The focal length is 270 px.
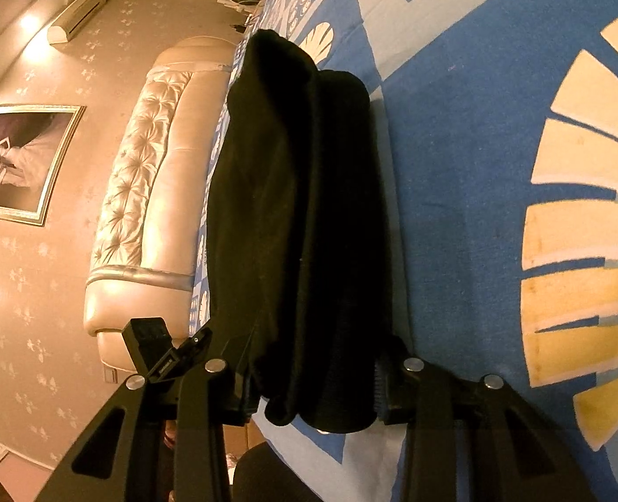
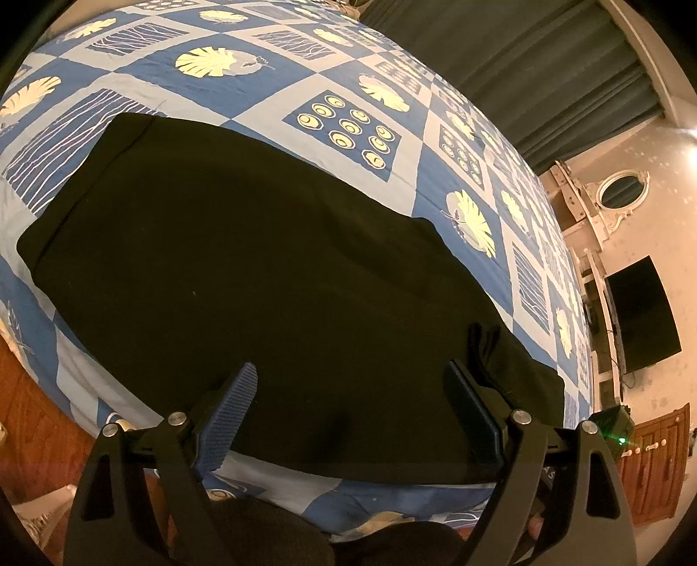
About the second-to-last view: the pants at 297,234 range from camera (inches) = 3.5
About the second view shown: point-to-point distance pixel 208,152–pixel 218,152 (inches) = 0.3
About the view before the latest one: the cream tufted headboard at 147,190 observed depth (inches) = 43.4
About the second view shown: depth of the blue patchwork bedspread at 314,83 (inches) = 12.6
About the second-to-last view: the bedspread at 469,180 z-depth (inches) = 3.0
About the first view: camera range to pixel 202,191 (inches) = 45.6
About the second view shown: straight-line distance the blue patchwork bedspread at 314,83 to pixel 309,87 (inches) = 1.0
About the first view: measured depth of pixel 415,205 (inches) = 3.9
